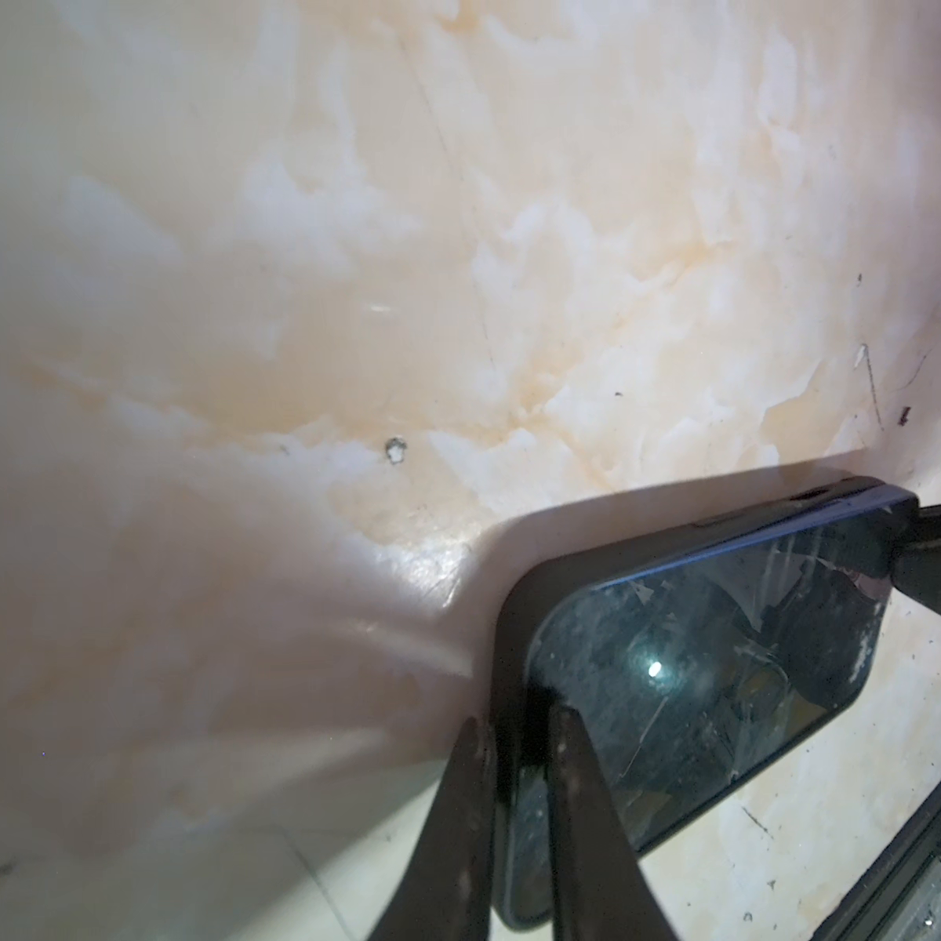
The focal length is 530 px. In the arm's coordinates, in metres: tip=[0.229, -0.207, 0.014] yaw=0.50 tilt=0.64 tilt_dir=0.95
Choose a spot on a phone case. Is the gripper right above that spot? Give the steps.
Phone case: at (510, 620)
Going straight down, the gripper lands at: (513, 753)
Offset right in the picture: about 0.003 m
Offset up in the picture: about 0.021 m
Picture right, in the arm's axes = (cos(yaw), sin(yaw)) = (cos(0.50), sin(0.50)) = (0.878, 0.479)
Picture up, in the arm's axes = (-sin(yaw), cos(yaw)) = (-0.479, 0.878)
Move = offset right * picture right + offset up * picture up = 0.003 * (0.878, 0.479) + 0.021 * (-0.479, 0.878) = (-0.007, 0.020) m
Goal = tip + move = (0.229, -0.207) + (-0.007, 0.020) = (0.222, -0.187) m
Length of the move = sqrt((-0.007)^2 + 0.020^2) = 0.021 m
Lined up (within 0.02 m)? 0.021 >= 0.02, so no
